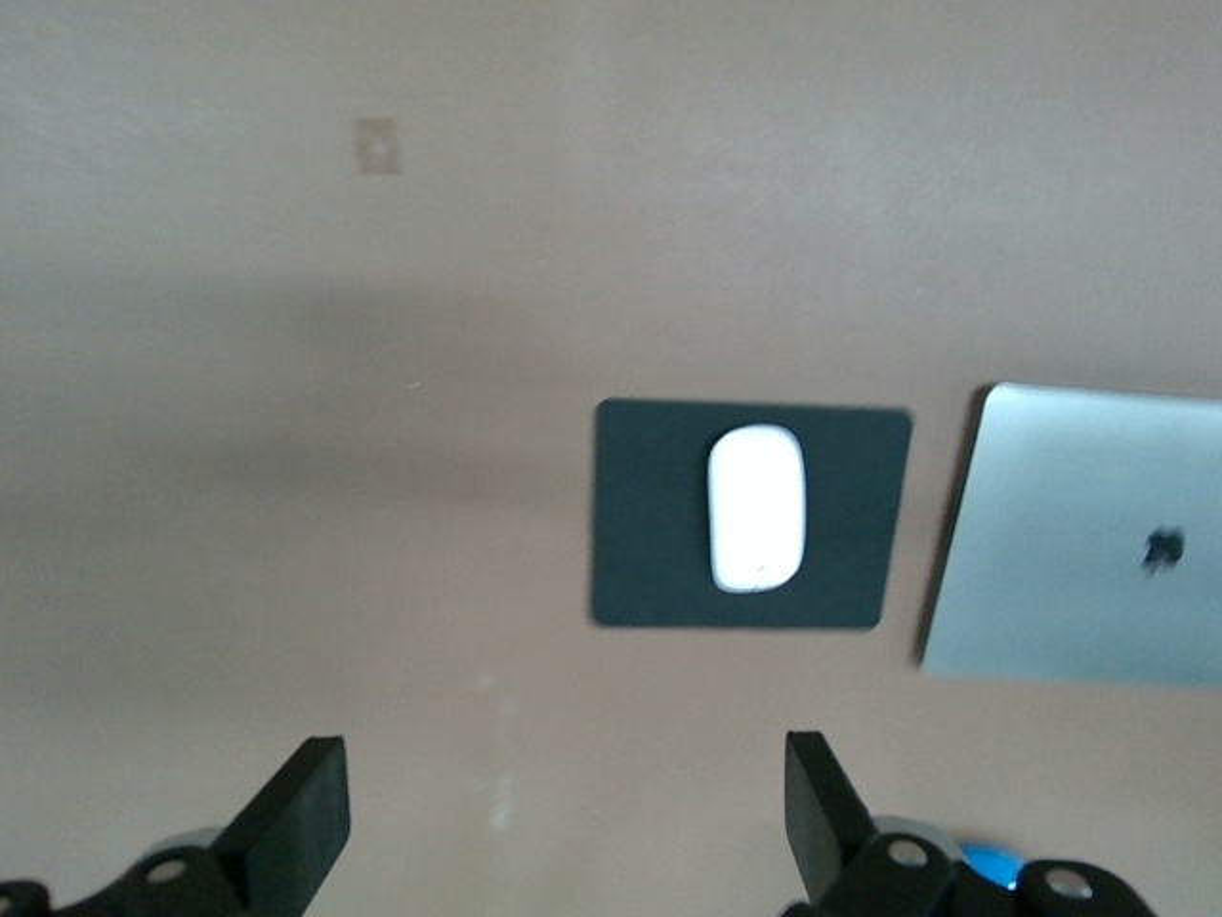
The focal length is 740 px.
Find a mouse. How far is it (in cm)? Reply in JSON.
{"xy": [757, 469], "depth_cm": 47.0}
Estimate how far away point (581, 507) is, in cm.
48.7
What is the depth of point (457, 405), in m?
0.46
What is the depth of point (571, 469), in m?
0.48
